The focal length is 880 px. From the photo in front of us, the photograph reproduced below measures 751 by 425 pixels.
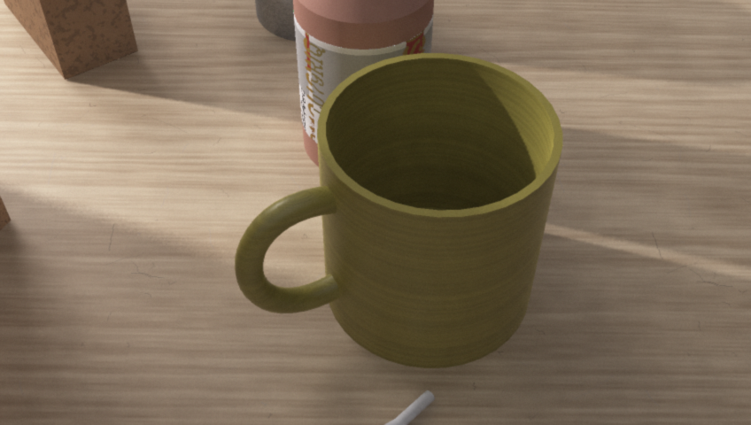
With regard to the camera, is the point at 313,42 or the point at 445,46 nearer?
the point at 313,42

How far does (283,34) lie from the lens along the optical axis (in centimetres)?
47.8

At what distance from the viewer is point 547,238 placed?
1.253ft

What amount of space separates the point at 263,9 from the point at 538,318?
0.768 feet

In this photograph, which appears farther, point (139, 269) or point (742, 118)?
point (742, 118)

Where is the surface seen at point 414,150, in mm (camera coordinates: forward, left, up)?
(363, -16, 26)

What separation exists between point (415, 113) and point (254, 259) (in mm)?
94

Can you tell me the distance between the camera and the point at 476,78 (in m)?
0.332

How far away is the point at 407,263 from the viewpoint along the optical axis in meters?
0.293

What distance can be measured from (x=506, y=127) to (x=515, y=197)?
0.065 m

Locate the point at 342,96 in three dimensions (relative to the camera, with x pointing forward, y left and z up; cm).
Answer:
(31.7, 1.2, 4.2)

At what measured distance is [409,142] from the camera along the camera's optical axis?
14.15 inches

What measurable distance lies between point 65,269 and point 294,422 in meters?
0.124

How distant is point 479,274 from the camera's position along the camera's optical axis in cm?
29.8

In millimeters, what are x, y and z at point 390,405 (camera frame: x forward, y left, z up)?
(325, -5, -72)

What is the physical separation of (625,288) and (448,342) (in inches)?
3.45

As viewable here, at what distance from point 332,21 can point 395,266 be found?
0.107m

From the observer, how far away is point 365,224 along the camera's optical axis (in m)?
0.289

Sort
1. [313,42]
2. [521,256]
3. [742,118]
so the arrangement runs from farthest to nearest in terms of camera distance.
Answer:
[742,118]
[313,42]
[521,256]

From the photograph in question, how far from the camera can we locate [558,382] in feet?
1.090

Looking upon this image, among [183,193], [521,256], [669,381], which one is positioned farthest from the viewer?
[183,193]

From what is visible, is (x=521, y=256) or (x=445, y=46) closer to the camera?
(x=521, y=256)

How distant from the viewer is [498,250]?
292 millimetres
